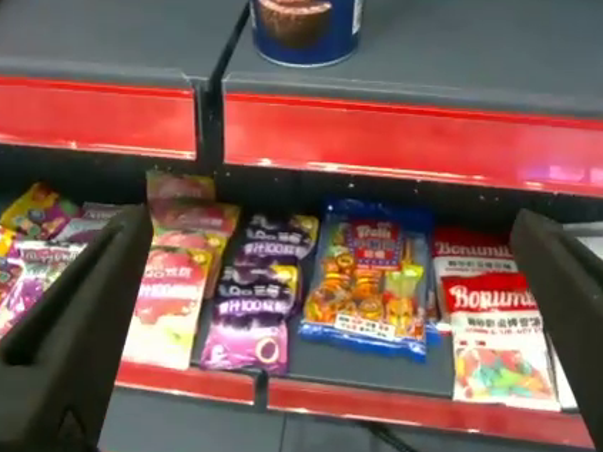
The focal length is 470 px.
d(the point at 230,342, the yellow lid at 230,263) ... No yellow lid in view
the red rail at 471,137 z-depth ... 256 mm
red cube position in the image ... Not visible
